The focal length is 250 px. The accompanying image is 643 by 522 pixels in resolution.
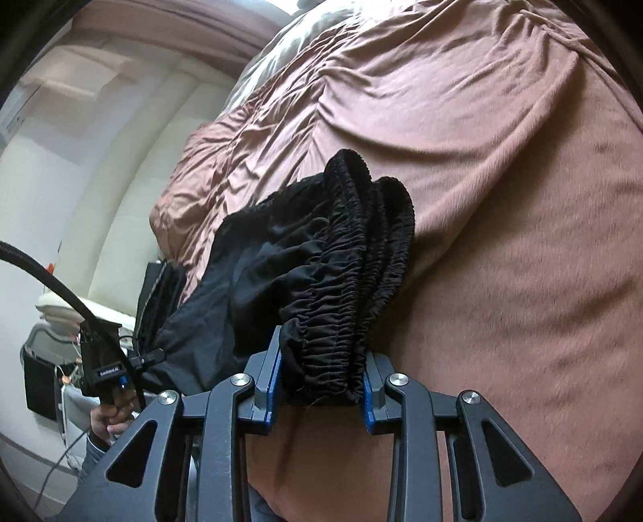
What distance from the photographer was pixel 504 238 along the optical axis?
0.102m

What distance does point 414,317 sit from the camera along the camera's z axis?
130 mm

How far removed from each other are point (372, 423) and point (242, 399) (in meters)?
0.043

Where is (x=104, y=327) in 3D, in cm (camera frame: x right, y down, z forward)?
(-27.8, 6.7, 23.4)

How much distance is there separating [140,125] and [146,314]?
104.6 centimetres

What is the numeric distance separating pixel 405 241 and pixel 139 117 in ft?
4.940

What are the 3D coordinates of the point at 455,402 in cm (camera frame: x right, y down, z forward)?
(4.5, 4.2, 6.7)

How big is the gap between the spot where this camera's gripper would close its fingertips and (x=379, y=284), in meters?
0.044

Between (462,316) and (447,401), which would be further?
(462,316)

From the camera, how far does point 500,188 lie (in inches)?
4.32

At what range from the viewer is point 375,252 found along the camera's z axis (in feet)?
0.385

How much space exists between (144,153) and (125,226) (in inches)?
15.21

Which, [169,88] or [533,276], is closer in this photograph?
[533,276]

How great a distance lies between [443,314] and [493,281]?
3.1cm

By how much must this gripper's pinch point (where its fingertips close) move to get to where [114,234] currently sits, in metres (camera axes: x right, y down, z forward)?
(-0.889, -0.217, 0.692)

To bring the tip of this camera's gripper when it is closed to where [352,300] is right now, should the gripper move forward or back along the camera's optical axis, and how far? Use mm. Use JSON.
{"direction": "back", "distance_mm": 27}

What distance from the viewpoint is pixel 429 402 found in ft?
0.214

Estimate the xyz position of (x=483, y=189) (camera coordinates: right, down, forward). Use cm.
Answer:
(9.0, -4.7, 11.2)

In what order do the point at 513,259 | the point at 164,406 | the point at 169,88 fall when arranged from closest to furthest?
the point at 164,406, the point at 513,259, the point at 169,88

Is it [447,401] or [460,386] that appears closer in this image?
[447,401]

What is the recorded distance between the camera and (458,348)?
106 mm

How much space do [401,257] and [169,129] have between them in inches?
55.27

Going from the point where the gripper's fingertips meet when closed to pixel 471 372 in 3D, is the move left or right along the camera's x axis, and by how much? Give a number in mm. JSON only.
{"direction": "right", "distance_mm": 70}

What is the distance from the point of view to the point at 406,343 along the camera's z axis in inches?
5.06

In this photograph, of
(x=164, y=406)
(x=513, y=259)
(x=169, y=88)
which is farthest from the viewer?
(x=169, y=88)

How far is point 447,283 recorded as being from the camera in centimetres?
12.1

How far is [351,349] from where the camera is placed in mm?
94
